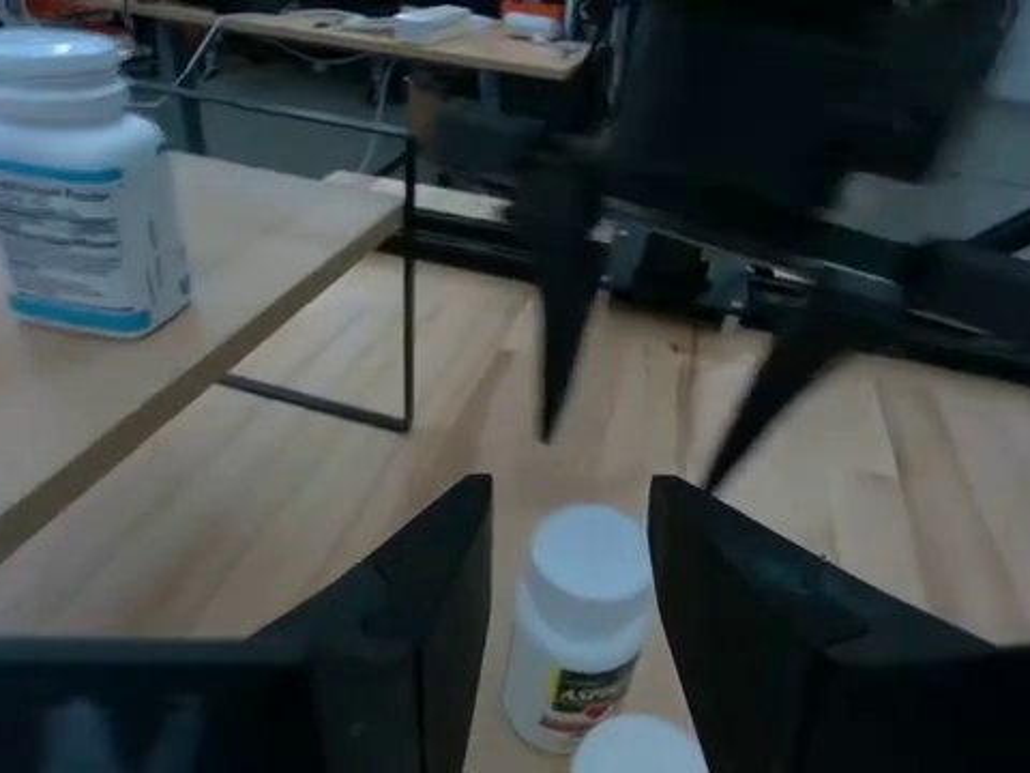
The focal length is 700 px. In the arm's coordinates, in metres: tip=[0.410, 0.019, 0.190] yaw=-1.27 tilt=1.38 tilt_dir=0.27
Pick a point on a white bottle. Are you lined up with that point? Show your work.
White bottle: pixel (582, 623)
Spot straight below the gripper: below the image
Gap right in the image ≈ 0.023 m
Gap up in the image ≈ 0.073 m
Image right, in the arm's axes = (cos(yaw), sin(yaw)) = (cos(-1.27), sin(-1.27)) = (0.296, -0.955)
Image up, in the arm's axes = (-sin(yaw), cos(yaw)) = (0.955, 0.296)
Move = gap right × image right + gap up × image up = 0.023 × (0.296, -0.955) + 0.073 × (0.955, 0.296) = (0.077, 0.000) m
Target = tip + move = (0.410, 0.019) + (0.077, 0.000) = (0.487, 0.019) m
Distance to move = √(0.077² + 0.000²) = 0.077 m
Lined up (within 0.02 m)? 0.077 ≥ 0.02, so no
